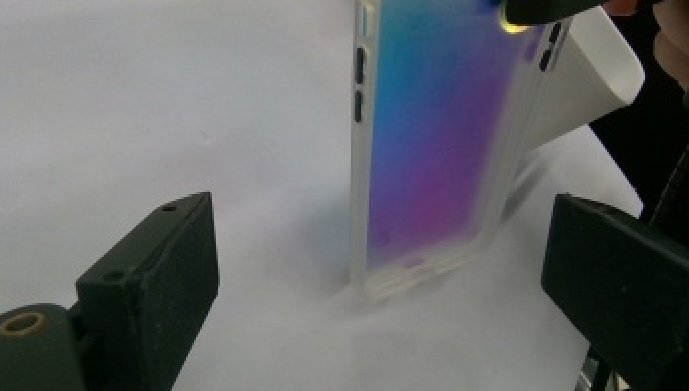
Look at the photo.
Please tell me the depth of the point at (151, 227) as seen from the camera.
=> 80 millimeters
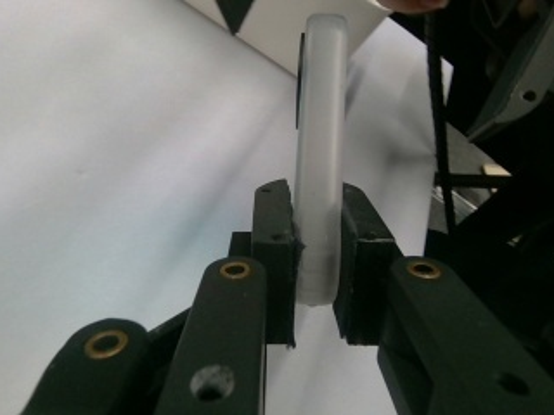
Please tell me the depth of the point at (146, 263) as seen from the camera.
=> 213 millimeters
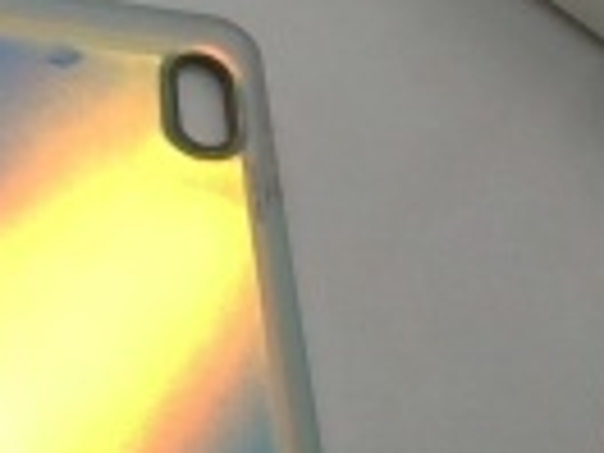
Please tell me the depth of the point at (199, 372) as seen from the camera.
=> 197 millimeters
